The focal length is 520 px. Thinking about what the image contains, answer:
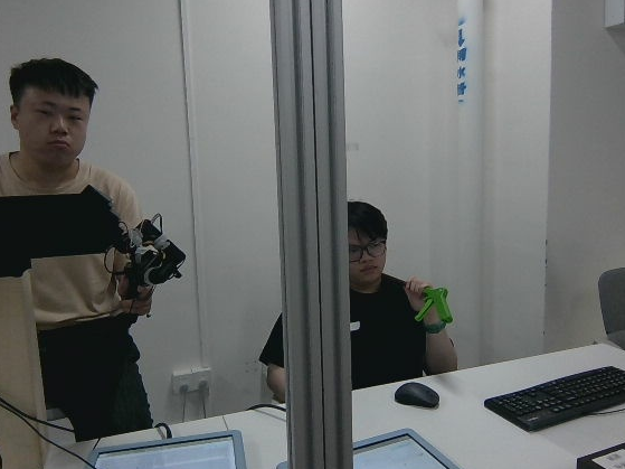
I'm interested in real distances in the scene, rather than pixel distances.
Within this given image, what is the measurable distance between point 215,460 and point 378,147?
1962mm

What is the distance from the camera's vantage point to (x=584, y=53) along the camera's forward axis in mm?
2234

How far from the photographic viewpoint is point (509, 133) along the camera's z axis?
2.402m

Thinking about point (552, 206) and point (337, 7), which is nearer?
point (337, 7)

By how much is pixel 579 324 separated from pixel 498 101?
1101mm

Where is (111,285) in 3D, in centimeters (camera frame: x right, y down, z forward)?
(-56.9, 14.5, 147.0)

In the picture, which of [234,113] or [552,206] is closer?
[552,206]

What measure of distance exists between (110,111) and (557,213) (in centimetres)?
199.8

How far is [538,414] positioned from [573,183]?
1.448 m

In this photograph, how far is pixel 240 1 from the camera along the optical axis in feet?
7.781

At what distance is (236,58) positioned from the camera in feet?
7.849

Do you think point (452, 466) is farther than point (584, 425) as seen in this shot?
No

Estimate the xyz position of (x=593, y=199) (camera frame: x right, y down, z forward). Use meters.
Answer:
(1.267, -0.157, 2.334)

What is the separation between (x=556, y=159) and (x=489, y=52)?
0.633 metres

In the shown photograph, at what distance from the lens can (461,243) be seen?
8.537 ft

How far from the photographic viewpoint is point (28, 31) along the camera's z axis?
212.5 cm

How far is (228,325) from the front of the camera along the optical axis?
8.210ft

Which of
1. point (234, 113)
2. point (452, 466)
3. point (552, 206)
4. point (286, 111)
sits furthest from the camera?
point (234, 113)

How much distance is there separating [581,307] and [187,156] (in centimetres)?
193.6

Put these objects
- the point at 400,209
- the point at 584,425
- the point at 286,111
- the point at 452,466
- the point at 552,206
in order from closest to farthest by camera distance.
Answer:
the point at 286,111 → the point at 452,466 → the point at 584,425 → the point at 552,206 → the point at 400,209

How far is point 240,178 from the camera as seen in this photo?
2.453 metres

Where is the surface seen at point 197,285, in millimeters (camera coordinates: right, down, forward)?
(-539, 241, 2433)

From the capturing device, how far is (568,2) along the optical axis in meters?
2.178
